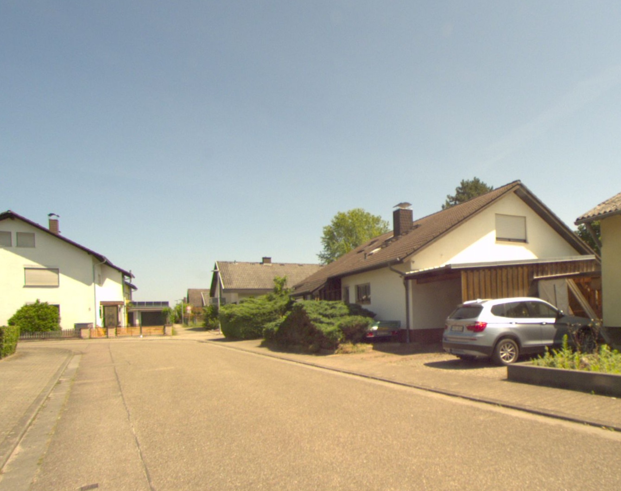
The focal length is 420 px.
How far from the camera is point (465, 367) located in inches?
401

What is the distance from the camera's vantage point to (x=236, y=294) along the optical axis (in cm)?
4532

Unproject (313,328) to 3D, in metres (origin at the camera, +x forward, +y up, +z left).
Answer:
(15.66, -3.03, -0.23)

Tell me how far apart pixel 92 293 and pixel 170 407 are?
33.2 metres

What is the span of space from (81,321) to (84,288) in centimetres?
258

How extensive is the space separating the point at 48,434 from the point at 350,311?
12116 millimetres

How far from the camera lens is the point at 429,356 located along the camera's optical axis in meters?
12.8

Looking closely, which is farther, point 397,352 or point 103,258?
point 103,258

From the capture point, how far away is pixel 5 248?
122ft

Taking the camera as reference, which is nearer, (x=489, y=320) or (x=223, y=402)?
(x=223, y=402)

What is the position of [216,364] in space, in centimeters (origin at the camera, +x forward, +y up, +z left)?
(1485, -402, 299)

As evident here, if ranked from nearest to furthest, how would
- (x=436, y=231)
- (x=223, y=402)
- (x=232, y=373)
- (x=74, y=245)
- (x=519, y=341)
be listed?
(x=223, y=402) → (x=519, y=341) → (x=232, y=373) → (x=436, y=231) → (x=74, y=245)

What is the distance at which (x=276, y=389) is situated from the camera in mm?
9212

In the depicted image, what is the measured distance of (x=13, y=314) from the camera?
120 feet

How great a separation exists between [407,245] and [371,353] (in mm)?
5500

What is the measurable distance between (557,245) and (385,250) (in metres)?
8.33

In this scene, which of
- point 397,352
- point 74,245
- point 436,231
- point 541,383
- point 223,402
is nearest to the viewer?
point 541,383

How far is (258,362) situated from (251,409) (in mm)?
7678

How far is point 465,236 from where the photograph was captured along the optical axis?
16894 millimetres

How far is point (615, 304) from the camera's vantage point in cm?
1008

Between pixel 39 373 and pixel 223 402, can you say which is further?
pixel 39 373

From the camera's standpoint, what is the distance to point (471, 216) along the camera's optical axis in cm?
1644

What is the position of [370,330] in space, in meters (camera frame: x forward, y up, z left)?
(15.45, -3.14, -2.32)
